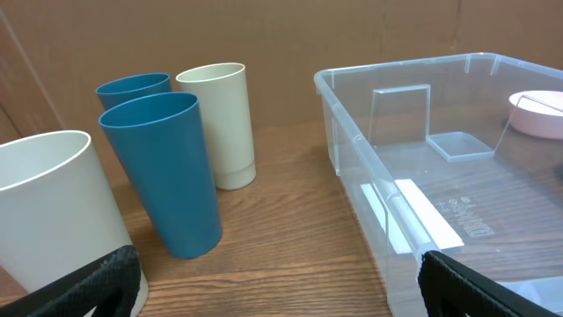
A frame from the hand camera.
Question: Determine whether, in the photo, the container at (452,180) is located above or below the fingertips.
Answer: The container at (452,180) appears above the fingertips in the photo.

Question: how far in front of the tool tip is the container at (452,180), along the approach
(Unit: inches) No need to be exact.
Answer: 10 in from the fingertips.

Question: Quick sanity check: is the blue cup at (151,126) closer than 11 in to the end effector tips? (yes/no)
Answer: yes

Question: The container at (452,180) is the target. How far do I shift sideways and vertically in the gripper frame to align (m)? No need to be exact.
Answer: Move the gripper 0.23 m to the right and 0.12 m down.

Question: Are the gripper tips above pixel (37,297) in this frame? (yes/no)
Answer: Yes.

